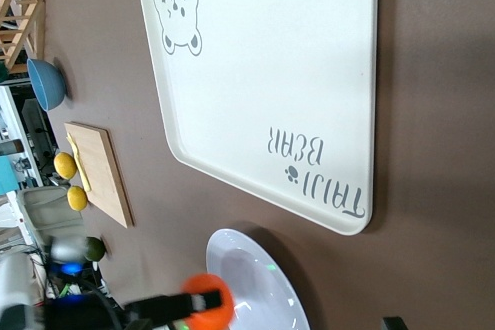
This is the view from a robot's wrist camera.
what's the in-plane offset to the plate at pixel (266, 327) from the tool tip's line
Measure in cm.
left by 2.5, then down by 18.7

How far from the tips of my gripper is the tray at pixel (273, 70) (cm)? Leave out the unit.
27.7

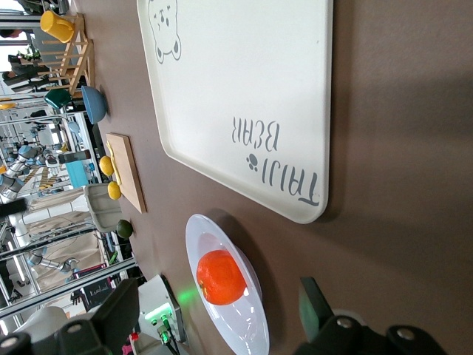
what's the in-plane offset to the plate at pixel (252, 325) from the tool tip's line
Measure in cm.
right by 3.2, then down by 16.7

